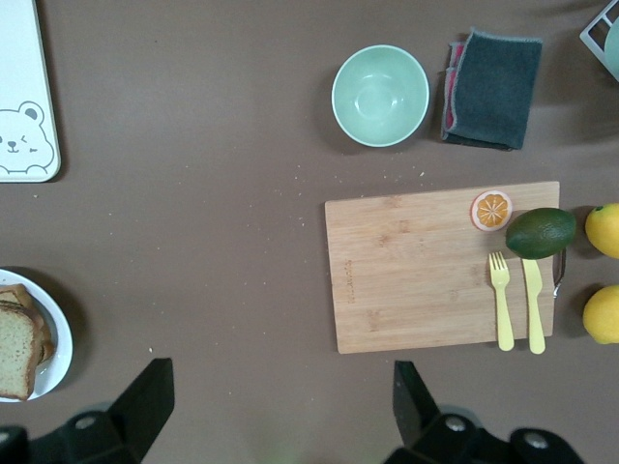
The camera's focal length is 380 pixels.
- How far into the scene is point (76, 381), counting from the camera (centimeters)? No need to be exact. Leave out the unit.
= 62
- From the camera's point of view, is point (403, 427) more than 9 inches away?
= no
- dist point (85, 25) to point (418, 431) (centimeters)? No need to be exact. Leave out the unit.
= 62
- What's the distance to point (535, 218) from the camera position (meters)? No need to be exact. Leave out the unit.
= 0.48
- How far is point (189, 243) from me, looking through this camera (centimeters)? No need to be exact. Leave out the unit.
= 56
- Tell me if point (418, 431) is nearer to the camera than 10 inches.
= yes
